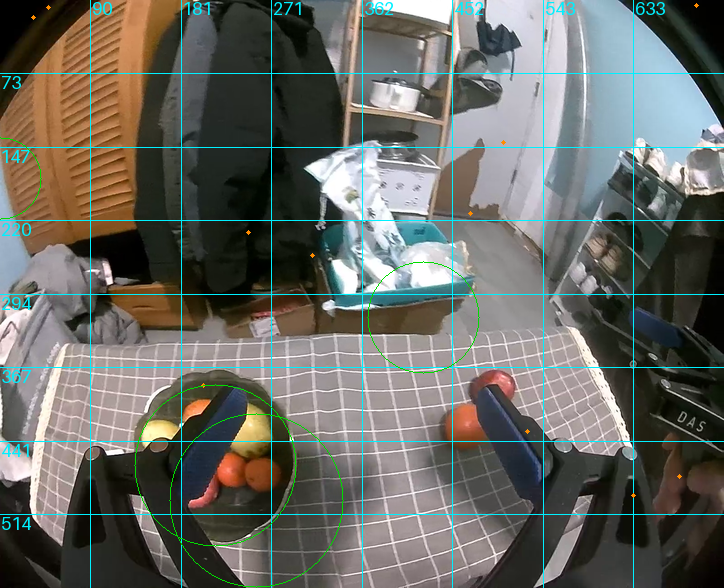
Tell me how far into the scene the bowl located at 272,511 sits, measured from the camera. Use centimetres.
approximately 22.9 centimetres

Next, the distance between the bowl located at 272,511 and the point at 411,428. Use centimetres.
approximately 22.6 centimetres

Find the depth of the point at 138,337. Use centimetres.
approximately 74.0 centimetres

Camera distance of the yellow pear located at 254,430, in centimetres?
approximately 29.0 centimetres

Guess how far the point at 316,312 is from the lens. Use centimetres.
approximately 81.2 centimetres

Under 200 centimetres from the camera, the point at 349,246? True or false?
true

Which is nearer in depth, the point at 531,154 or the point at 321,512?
the point at 321,512

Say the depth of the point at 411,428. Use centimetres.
approximately 37.0 centimetres

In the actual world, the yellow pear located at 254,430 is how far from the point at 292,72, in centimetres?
approximately 65.8 centimetres

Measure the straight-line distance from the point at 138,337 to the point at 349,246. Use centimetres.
approximately 79.9 centimetres

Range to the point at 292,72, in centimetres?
approximately 42.1 centimetres

